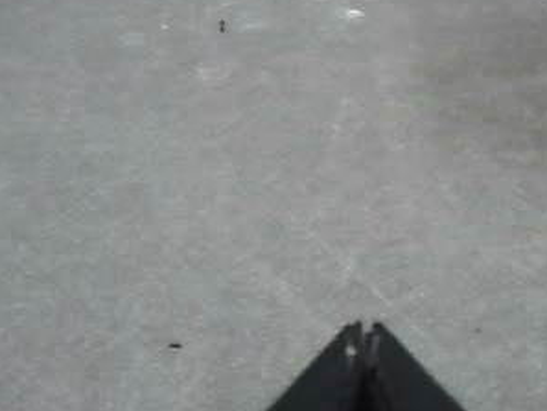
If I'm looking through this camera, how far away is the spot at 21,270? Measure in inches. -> It's about 12.5 in away.
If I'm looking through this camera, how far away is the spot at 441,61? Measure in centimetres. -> The camera is 43.1 cm from the spot at 441,61.
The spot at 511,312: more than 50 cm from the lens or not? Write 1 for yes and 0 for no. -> 0
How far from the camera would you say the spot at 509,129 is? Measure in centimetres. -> Estimated at 37.4 cm.
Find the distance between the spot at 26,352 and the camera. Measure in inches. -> Around 11.2 in.
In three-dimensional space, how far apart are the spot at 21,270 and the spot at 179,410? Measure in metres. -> About 0.094 m, straight-line.
